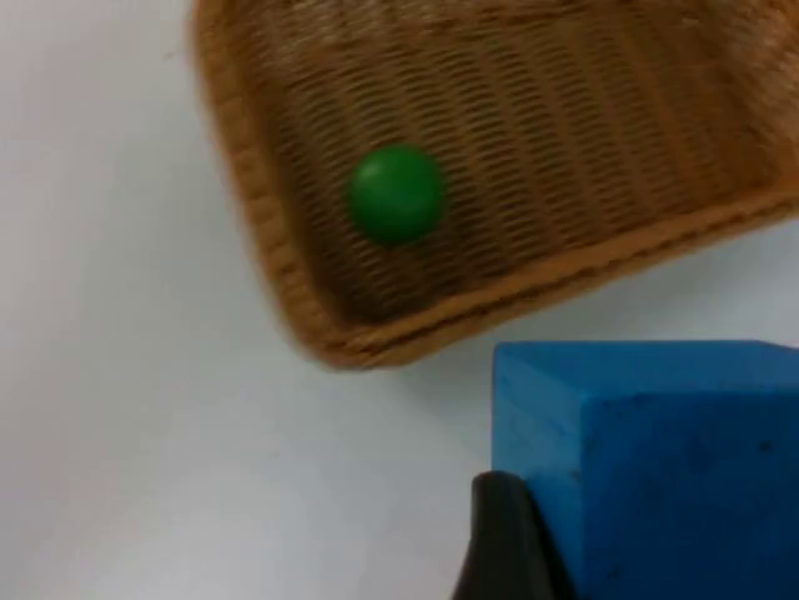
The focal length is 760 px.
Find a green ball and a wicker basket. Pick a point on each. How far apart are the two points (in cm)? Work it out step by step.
Green ball: at (397, 181), depth ≈ 32.9 cm
Wicker basket: at (608, 136), depth ≈ 39.0 cm
Difference in the image plane ≈ 11.2 cm
Depth difference = 39.0 - 32.9 = 6.1 cm
Straight-line distance = √(difference in the image plane² + depth difference²) = √(11.2² + 6.1²) = 12.8 cm
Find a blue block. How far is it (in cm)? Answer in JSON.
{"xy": [653, 450], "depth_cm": 8.9}
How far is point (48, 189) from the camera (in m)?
0.36
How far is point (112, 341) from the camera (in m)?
0.35
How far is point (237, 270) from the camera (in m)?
0.36
